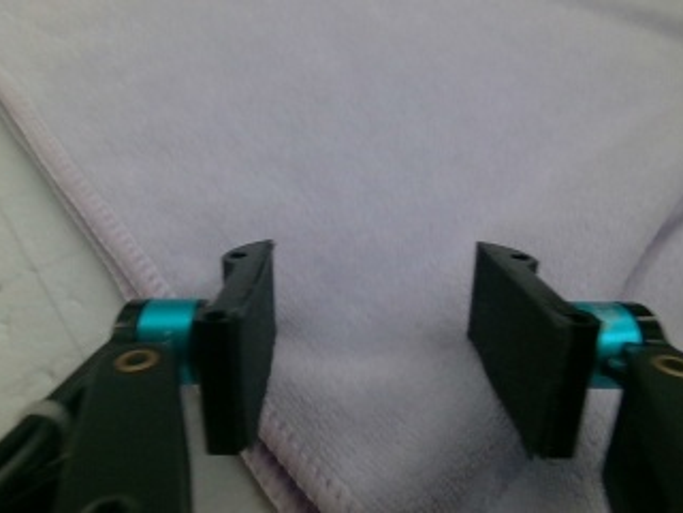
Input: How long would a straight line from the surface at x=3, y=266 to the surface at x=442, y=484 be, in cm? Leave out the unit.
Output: 10.8
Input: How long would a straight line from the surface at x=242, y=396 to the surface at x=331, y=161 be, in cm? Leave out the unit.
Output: 9.2
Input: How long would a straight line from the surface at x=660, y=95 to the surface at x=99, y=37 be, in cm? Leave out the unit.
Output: 25.3
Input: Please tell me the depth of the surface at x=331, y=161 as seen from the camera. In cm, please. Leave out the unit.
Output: 14.6
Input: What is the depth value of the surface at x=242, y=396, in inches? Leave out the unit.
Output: 2.8
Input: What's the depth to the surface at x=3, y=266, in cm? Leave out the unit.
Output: 10.6
